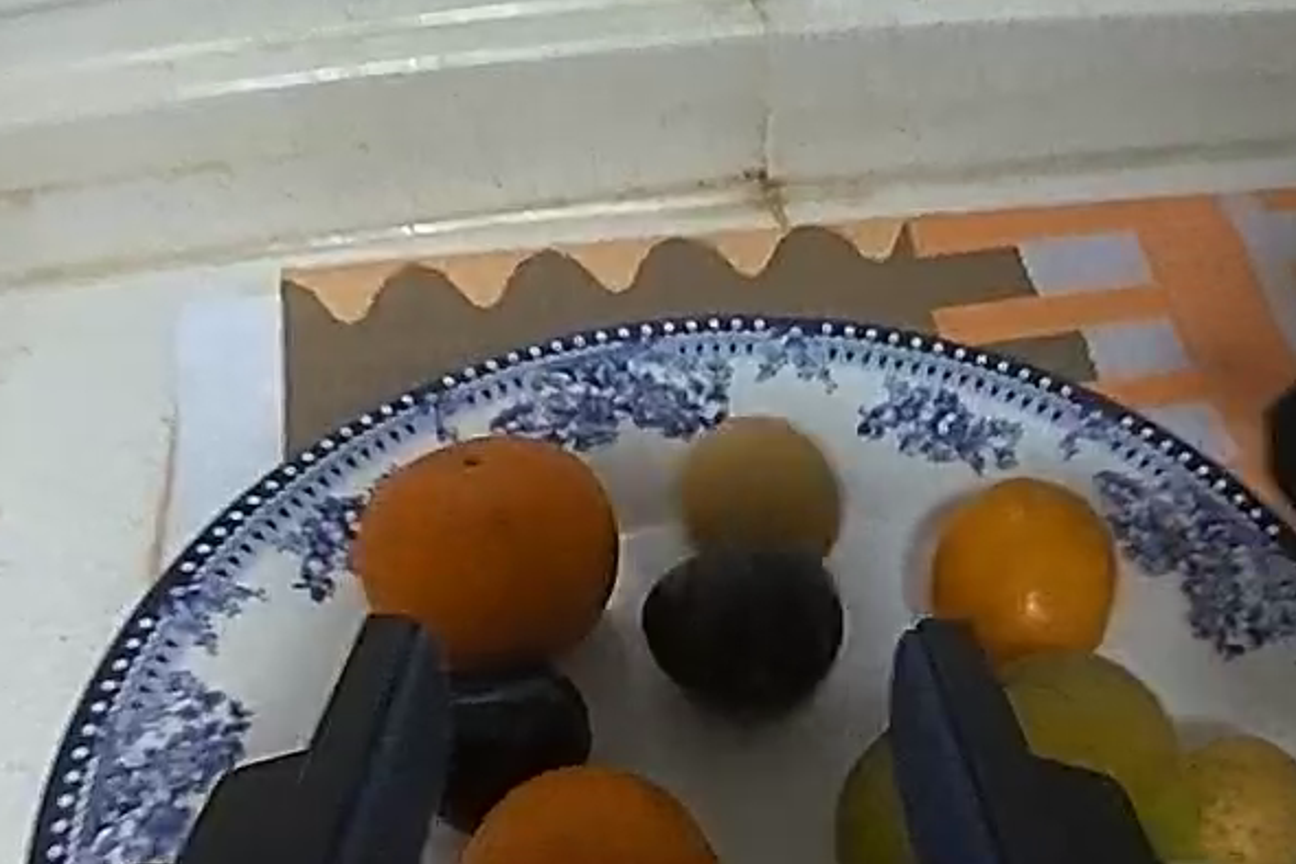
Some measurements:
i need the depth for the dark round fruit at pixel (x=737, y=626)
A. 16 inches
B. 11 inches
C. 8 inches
C.

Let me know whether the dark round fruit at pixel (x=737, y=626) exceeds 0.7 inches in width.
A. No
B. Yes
B.

